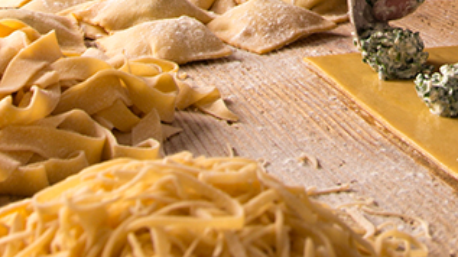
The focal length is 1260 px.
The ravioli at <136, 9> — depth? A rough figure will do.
From where the picture was taken, the ravioli at <136, 9> is about 0.83 m away.
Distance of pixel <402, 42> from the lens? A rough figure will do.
The z-distance from the camera to pixel <402, 42> is 0.74 m.
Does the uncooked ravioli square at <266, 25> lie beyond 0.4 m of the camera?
Yes.
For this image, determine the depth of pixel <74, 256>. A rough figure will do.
Pixel <74, 256> has a depth from the camera of 0.51 m.
